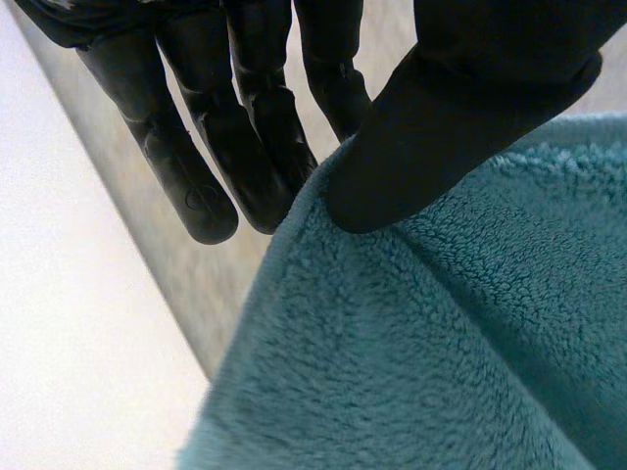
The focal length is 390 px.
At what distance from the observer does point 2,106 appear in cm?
59.1

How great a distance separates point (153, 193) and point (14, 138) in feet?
0.691

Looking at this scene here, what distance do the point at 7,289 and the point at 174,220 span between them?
286 millimetres

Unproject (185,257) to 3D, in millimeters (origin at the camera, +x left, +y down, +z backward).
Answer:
(228, 33, -681)

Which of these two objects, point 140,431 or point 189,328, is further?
point 189,328

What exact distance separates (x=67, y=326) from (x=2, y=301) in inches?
2.83

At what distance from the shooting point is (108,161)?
27.28 inches

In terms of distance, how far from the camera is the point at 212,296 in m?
0.677

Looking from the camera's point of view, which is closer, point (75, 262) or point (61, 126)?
point (75, 262)

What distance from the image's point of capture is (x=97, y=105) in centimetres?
69.9

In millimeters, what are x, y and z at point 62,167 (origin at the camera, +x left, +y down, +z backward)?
(413, -115, -625)

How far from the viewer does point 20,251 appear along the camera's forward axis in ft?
1.530

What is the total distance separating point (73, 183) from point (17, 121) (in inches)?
4.73

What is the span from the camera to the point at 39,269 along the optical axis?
47.2 cm

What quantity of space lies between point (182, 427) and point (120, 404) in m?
0.111

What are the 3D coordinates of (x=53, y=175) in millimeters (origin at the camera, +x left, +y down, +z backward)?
(406, -97, -593)

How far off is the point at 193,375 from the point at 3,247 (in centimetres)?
32.8

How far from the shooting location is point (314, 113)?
669 millimetres

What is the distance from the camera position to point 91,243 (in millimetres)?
582

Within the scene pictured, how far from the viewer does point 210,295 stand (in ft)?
2.220

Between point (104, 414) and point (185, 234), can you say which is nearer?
point (104, 414)
